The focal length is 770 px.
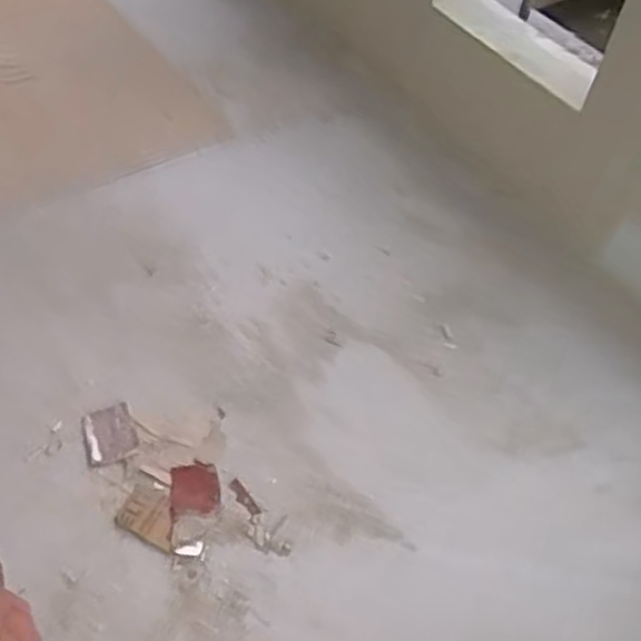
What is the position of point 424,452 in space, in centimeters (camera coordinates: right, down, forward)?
(21.4, 27.0, 161.1)

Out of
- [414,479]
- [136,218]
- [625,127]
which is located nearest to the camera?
[414,479]

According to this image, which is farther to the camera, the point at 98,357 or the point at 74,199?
the point at 74,199

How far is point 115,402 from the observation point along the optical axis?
1645 millimetres

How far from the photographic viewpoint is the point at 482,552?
4.936ft

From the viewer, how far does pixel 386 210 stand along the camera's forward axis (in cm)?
209.5

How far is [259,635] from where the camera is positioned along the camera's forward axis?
137.2 centimetres

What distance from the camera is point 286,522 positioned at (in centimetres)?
150.4

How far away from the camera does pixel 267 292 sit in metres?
1.891

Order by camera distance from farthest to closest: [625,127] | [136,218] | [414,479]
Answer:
[136,218]
[625,127]
[414,479]

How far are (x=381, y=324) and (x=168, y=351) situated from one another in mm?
500

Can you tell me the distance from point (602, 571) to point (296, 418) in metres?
0.661

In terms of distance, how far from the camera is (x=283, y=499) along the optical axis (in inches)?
60.31

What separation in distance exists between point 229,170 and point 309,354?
68.8cm

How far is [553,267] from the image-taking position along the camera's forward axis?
1948 millimetres

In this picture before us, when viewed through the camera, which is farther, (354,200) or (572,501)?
(354,200)

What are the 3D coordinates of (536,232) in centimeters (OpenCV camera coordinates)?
(56.3, -23.1, 200.7)

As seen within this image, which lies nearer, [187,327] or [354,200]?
[187,327]

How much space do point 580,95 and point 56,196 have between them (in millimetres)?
1363

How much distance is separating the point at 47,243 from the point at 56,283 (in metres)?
0.132

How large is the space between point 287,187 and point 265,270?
339 mm

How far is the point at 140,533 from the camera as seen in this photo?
1.471 m

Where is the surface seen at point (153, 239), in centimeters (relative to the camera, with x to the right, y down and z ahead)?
(-43.0, -20.8, 197.4)
